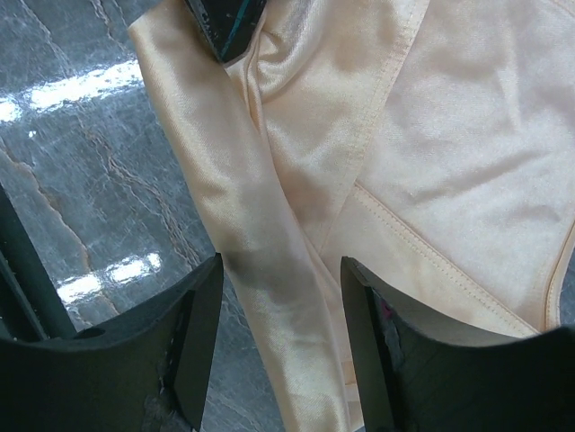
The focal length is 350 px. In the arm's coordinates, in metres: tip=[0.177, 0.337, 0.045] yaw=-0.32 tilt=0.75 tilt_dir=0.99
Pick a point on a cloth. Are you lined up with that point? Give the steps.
Cloth: pixel (393, 135)
Where the gripper would land if lowered vertically: (280, 264)
Offset right in the image ~ 0.068 m
Offset up in the image ~ 0.057 m
Image right, in the arm's axes = (cos(yaw), sin(yaw)) = (cos(-0.32), sin(-0.32)) = (0.949, -0.315)
Image up, in the arm's axes = (-sin(yaw), cos(yaw)) = (0.315, 0.949)
Move = offset right * image right + offset up * image up = 0.068 * (0.949, -0.315) + 0.057 * (0.315, 0.949) = (0.082, 0.033) m
New position = tip + move = (0.177, 0.337) + (0.082, 0.033) = (0.259, 0.370) m
Distance to move = sqrt(0.082**2 + 0.033**2) = 0.088 m
Lined up (within 0.02 m)? 0.088 >= 0.02, so no
